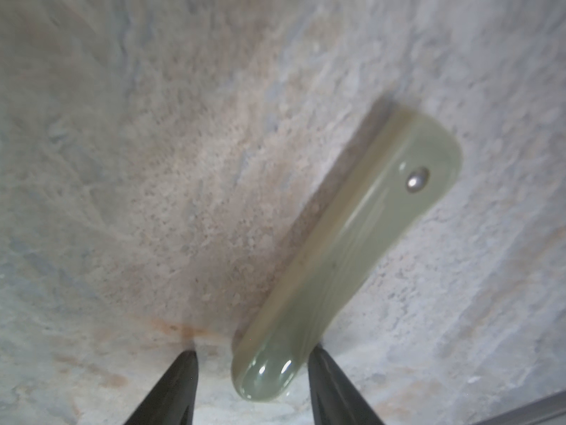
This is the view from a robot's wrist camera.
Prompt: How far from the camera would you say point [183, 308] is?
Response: 2.8 inches

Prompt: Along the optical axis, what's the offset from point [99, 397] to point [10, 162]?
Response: -1.4 inches

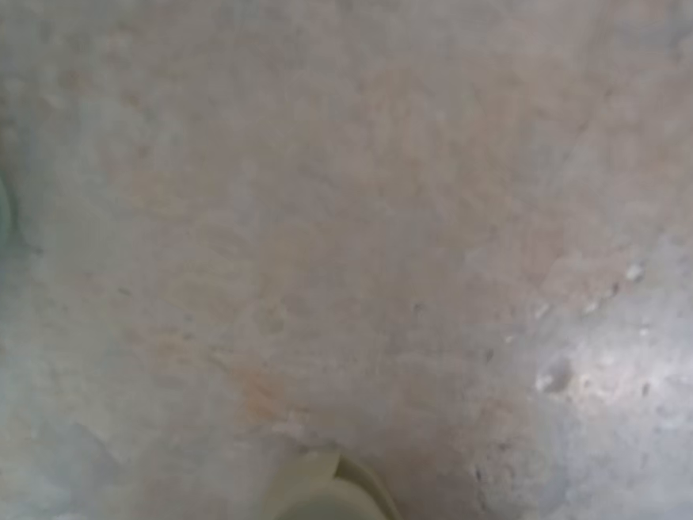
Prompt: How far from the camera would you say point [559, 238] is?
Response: 2.7 inches

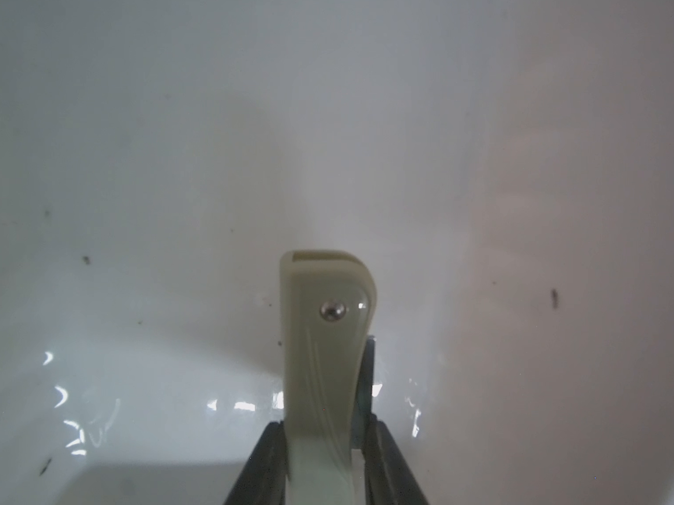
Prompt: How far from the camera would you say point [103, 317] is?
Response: 3.6 inches

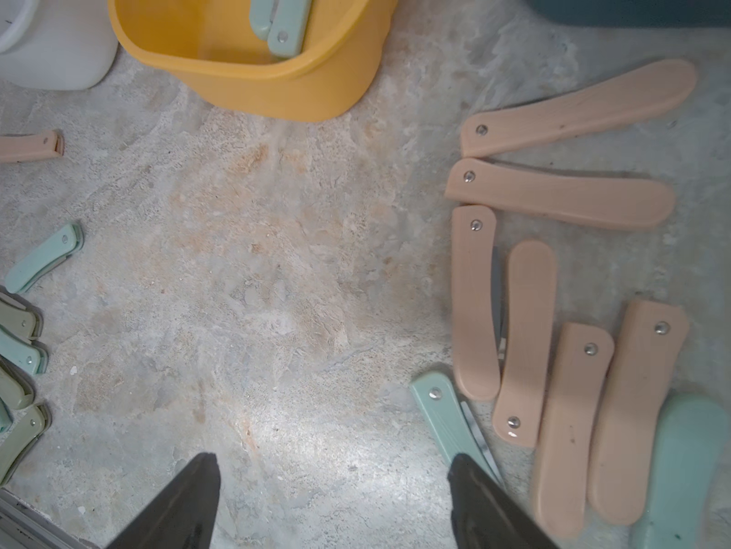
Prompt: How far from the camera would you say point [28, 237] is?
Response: 10.8 inches

